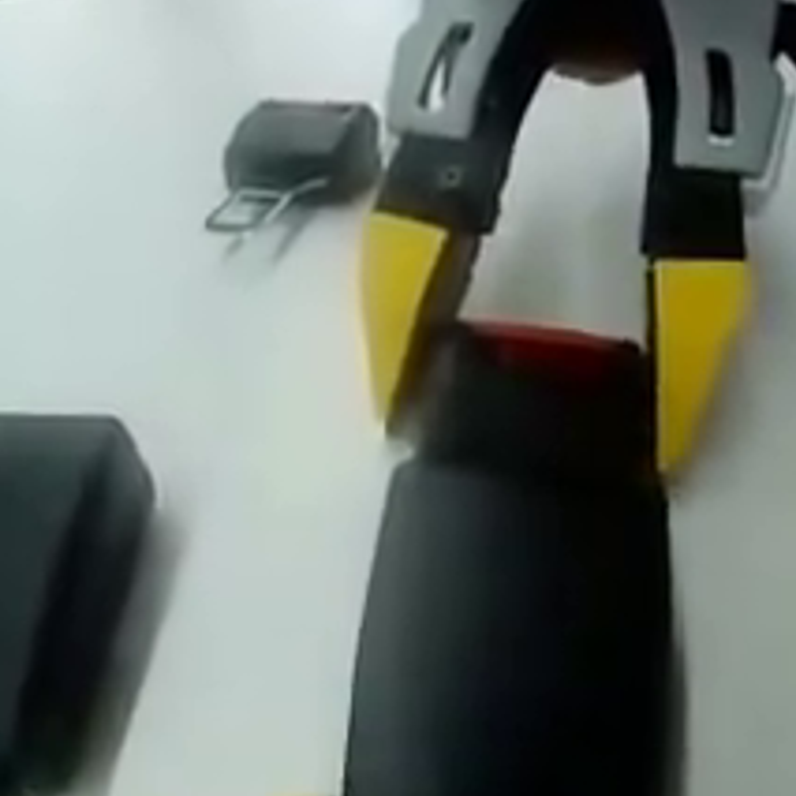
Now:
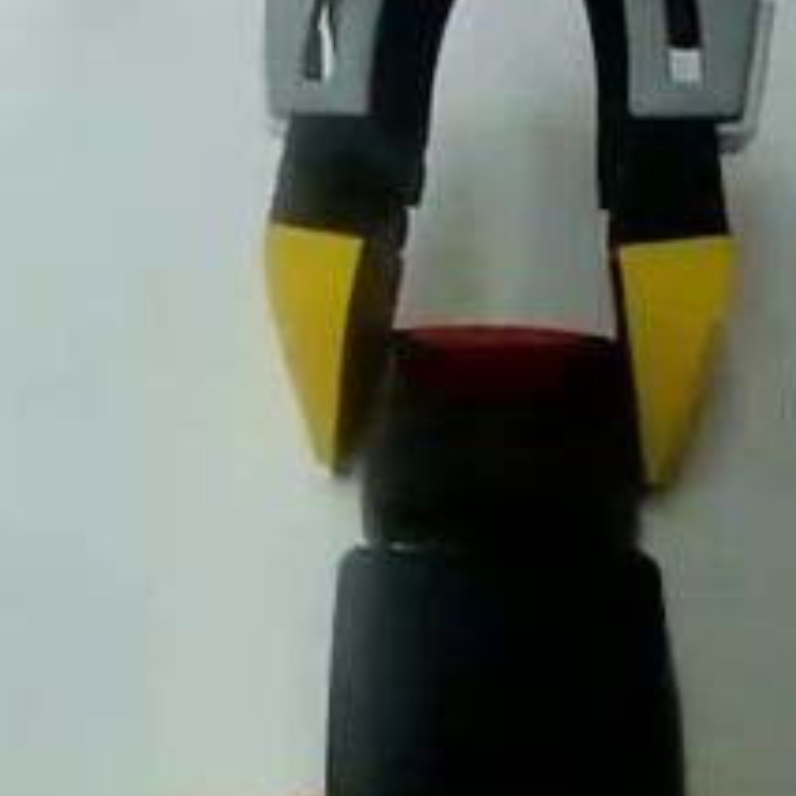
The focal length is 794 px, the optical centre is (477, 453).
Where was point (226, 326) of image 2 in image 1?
[34, 299]
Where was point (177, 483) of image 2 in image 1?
out of view
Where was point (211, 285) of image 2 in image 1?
[39, 272]
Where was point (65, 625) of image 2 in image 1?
out of view
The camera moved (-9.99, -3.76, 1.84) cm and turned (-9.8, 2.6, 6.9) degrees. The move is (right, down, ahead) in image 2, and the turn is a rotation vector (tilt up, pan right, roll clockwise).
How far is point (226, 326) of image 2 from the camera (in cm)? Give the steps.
Match in image 1: (34, 299)
Lens distortion: too large to triangulate
Estimated depth ≈ 19.4 cm
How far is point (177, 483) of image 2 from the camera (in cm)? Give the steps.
Match in image 1: out of view, so can't triangulate
Estimated depth ≈ 16.7 cm
